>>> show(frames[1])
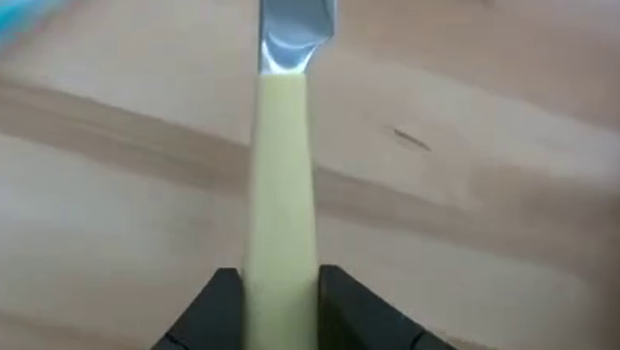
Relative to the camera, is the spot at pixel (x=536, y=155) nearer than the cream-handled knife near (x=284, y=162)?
no
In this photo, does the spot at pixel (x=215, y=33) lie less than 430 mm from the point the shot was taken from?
yes
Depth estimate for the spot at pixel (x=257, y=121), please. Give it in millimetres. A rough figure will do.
105 mm
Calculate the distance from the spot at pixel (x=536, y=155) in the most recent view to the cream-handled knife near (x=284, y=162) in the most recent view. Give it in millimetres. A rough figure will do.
128 mm
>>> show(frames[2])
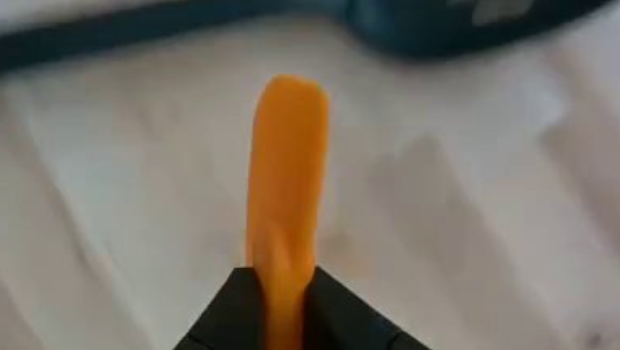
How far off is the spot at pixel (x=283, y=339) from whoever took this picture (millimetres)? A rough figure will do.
90 mm
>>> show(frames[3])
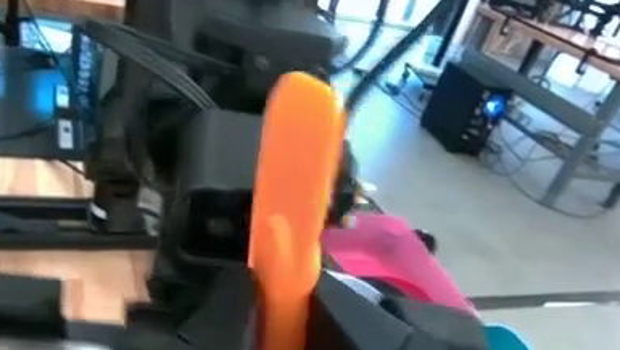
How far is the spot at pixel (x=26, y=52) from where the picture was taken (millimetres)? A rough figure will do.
2478 mm
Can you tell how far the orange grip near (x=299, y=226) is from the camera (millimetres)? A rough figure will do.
94 mm
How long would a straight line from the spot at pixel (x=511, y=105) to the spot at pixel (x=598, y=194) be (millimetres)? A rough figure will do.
790 mm
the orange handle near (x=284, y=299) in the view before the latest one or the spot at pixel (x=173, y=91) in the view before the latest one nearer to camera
the orange handle near (x=284, y=299) in the view before the latest one
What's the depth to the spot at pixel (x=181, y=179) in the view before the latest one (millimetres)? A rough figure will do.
200 mm
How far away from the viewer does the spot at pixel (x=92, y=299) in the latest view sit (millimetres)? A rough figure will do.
491 mm
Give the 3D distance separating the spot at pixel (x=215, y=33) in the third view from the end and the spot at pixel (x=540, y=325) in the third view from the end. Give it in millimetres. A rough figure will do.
151 mm
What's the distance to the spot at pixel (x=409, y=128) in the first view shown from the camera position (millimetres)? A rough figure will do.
190 mm
